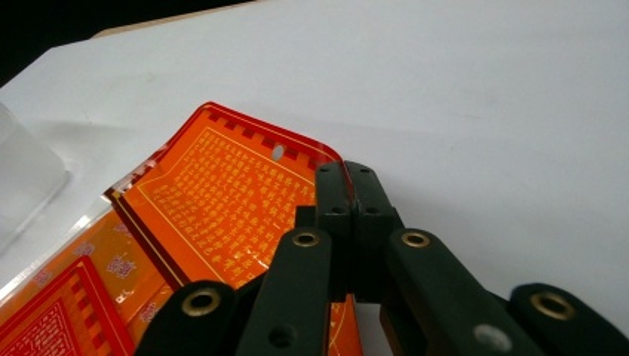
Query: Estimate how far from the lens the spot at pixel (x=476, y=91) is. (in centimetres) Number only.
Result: 16.5
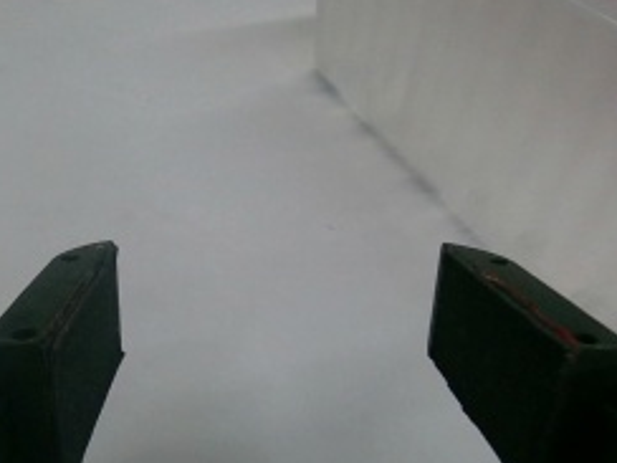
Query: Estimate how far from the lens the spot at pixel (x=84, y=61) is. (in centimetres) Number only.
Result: 28.0
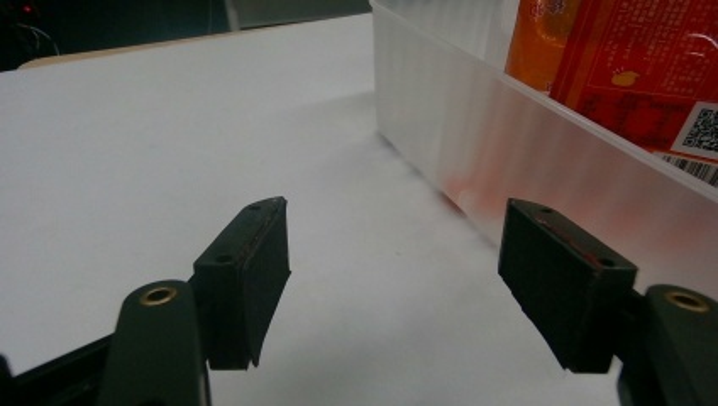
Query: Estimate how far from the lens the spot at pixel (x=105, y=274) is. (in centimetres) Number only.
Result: 18.5
